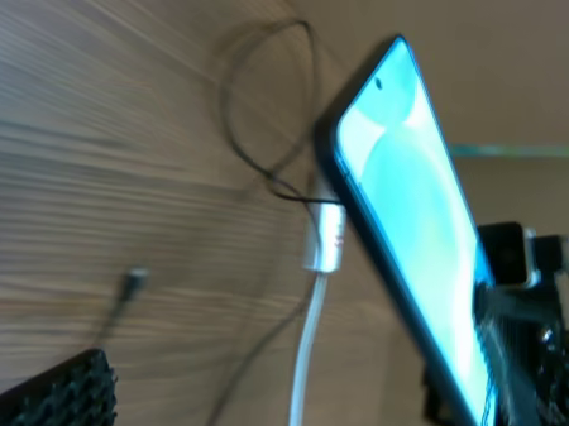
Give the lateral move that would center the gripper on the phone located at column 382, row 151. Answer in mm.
19 millimetres right
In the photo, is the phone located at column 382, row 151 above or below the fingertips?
above
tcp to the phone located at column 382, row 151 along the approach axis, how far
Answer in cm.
4.1 centimetres
